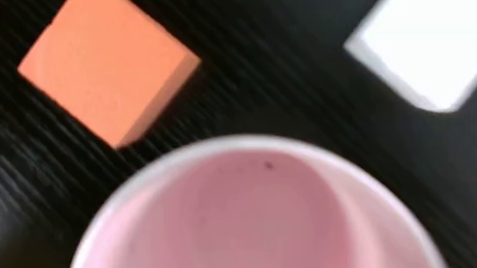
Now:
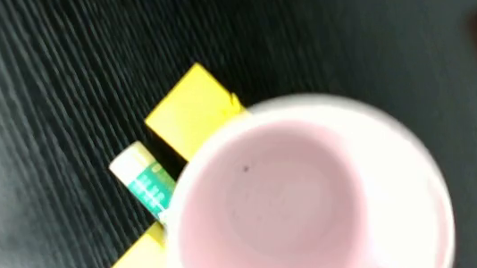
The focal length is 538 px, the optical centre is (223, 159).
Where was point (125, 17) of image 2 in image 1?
out of view
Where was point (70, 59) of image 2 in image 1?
out of view
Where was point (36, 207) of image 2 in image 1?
out of view
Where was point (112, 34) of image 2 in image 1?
out of view
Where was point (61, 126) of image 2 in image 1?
out of view
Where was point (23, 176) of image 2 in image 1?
out of view
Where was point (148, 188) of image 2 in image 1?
out of view
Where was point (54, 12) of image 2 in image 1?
out of view
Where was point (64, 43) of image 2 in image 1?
out of view
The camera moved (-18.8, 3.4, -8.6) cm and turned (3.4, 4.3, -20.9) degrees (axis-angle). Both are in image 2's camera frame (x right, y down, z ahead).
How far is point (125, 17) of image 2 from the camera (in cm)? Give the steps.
Match in image 1: out of view, so can't triangulate
Estimated depth: about 28.4 cm
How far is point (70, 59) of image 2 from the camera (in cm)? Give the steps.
Match in image 1: out of view, so can't triangulate
Estimated depth: about 28.7 cm
